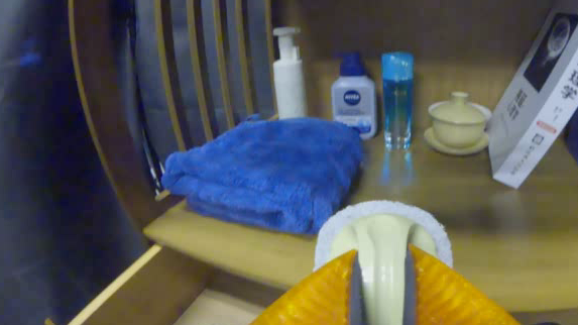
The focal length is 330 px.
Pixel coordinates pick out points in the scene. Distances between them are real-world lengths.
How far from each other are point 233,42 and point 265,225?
0.893 feet

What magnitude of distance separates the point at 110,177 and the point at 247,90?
0.803 feet

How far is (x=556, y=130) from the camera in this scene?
0.237 meters

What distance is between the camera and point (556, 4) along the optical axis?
10.77 inches

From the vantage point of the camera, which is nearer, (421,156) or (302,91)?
(421,156)

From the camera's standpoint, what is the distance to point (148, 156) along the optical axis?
0.751 metres

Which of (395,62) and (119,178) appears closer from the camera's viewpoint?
(119,178)

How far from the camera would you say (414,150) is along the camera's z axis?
0.402 meters

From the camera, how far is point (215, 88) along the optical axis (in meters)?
0.415

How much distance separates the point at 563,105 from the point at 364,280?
0.266 meters

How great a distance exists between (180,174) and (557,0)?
20.53 inches

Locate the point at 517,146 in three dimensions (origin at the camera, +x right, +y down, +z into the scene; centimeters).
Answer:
(22.2, -1.3, 26.8)

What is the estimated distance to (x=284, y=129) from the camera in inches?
14.64

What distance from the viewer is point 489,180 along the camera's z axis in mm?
314

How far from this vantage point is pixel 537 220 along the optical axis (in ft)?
0.783

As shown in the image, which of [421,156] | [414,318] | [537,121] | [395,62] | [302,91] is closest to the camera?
[414,318]

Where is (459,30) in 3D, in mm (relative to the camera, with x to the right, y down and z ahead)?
(224, -206, 370)

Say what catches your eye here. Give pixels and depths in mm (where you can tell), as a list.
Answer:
- white pump bottle (287, 78): 438 mm
- drawer (133, 315)
- brush (383, 244)
- squat white bottle (355, 99): 419 mm
- countertop (537, 244): 214 mm
- folded blue towel (269, 169): 293 mm
